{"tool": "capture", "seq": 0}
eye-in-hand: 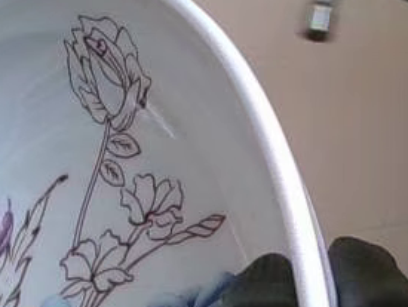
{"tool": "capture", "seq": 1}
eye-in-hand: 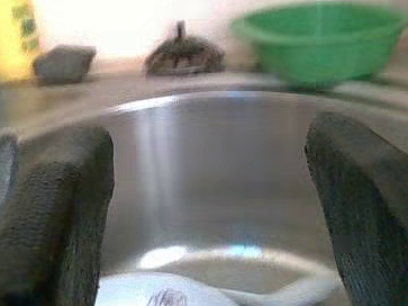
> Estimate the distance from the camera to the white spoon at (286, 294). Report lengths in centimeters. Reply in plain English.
Around 37.7 centimeters.
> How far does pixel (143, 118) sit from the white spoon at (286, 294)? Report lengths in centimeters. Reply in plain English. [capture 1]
approx 18.2 centimeters
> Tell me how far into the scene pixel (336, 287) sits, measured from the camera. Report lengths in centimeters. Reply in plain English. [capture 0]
That's 7.6 centimeters.
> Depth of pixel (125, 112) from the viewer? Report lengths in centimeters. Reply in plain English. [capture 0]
15.6 centimeters from the camera.
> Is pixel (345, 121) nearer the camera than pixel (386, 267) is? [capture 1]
nope
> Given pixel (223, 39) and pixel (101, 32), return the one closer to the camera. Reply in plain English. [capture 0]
Pixel (223, 39) is closer.
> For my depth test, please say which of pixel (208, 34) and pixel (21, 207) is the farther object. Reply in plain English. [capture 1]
Pixel (208, 34) lies farther out.
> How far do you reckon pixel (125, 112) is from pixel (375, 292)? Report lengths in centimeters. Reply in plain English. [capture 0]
Around 9.9 centimeters.
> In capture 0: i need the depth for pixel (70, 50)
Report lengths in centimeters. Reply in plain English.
Depth: 16.5 centimeters.
